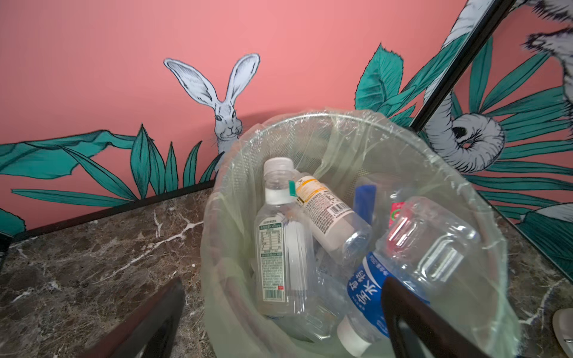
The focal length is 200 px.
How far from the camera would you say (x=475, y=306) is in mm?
155

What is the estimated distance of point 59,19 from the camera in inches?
10.24

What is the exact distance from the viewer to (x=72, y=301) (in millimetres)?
373

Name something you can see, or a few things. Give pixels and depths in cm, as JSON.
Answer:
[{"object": "blue-labelled bottle", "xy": [369, 294], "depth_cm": 18.7}]

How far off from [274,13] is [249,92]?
0.140 m

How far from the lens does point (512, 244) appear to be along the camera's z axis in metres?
0.477

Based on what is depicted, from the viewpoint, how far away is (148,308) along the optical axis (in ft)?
0.238

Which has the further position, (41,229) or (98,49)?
(41,229)

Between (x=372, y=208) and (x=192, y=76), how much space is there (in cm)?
36.5

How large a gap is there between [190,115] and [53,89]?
0.195m

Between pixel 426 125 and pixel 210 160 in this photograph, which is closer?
pixel 210 160

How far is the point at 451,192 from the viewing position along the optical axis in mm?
211

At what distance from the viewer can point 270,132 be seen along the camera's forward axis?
252 millimetres

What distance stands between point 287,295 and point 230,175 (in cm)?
14.0

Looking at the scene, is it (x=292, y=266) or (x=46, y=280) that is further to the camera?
(x=46, y=280)

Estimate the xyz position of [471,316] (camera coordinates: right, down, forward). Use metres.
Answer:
(0.145, 0.102, 0.152)

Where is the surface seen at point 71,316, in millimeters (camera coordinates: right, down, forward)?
(-374, 242, 360)

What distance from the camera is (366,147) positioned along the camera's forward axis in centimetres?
28.4
